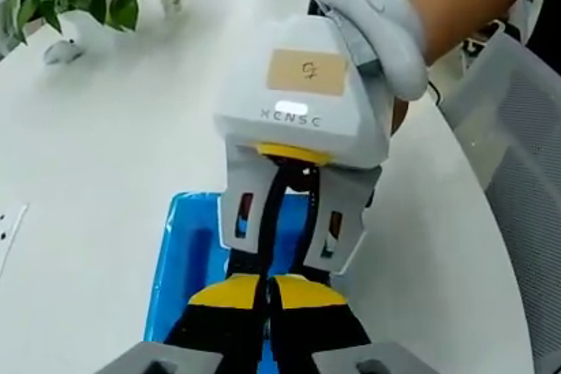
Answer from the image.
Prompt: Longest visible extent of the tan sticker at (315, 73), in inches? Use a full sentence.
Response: The maximum extent of the tan sticker at (315, 73) is roughly 1.0 inches.

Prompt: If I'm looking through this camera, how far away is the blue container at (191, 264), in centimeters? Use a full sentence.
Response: From the lens, the blue container at (191, 264) is about 22.8 centimeters away.

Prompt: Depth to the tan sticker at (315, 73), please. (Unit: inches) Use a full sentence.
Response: The tan sticker at (315, 73) has a depth from the camera of 3.5 inches.

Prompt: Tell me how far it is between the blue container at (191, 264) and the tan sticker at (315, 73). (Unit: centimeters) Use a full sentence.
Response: The distance separating the blue container at (191, 264) and the tan sticker at (315, 73) is roughly 20.3 centimeters.

